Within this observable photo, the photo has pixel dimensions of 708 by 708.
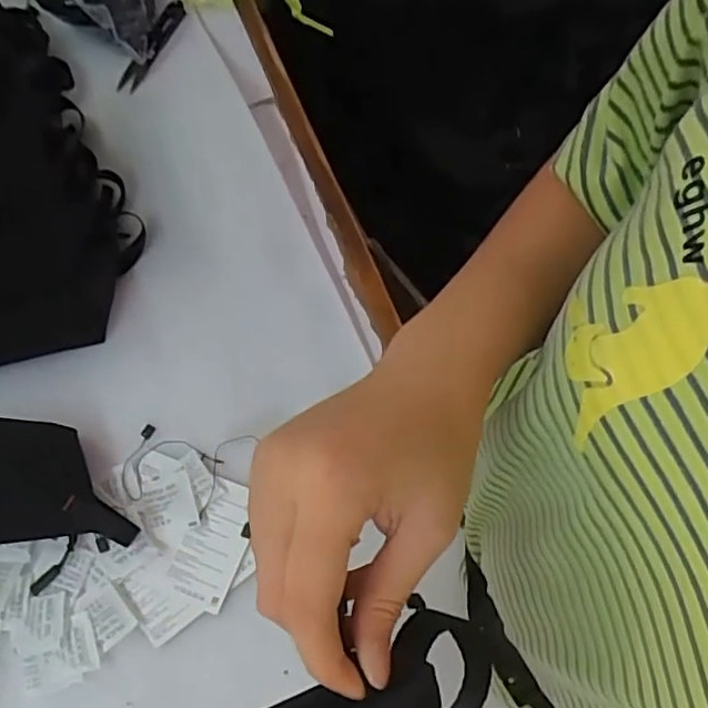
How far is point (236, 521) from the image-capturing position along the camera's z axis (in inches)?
17.94

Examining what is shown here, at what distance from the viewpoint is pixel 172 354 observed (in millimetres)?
517

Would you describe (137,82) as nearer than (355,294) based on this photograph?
No

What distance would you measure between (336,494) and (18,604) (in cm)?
34.3

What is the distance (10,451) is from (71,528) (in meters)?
0.070

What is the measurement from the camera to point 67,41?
2.006 ft

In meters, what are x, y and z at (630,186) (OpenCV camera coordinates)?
(0.126, -0.072, 0.319)

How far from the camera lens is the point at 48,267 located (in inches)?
19.21

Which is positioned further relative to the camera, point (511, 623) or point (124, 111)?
point (124, 111)

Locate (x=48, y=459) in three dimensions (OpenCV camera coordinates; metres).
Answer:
(-0.212, 0.076, 0.450)

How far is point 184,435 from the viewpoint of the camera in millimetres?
480

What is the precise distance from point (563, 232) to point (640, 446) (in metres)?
0.131

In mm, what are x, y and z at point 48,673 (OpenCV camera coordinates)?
(-205, 213, 409)

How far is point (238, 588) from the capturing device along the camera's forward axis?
437mm

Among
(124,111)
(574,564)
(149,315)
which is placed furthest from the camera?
(124,111)

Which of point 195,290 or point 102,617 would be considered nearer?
point 102,617

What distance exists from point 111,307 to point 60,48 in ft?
0.804

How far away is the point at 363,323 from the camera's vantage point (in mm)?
524

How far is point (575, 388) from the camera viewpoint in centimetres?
23.9

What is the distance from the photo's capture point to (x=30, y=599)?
0.427m

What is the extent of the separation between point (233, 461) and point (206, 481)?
24 millimetres

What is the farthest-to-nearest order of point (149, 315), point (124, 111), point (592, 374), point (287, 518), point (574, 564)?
point (124, 111) > point (149, 315) > point (574, 564) > point (592, 374) > point (287, 518)

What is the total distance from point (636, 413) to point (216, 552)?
32.1cm
